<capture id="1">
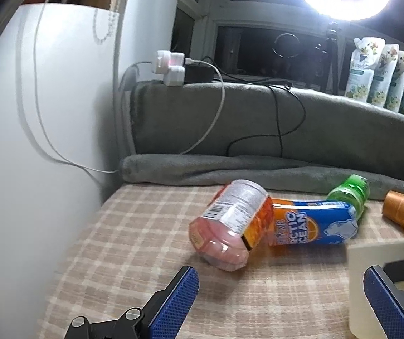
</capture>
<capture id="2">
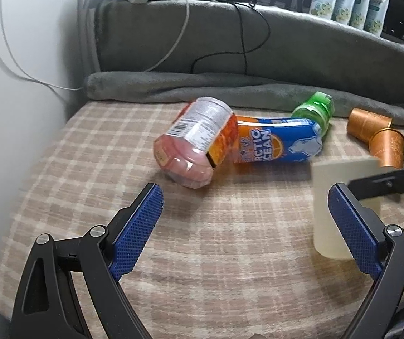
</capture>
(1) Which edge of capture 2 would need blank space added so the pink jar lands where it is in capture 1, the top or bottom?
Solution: top
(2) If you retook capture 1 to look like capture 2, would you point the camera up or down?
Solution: down
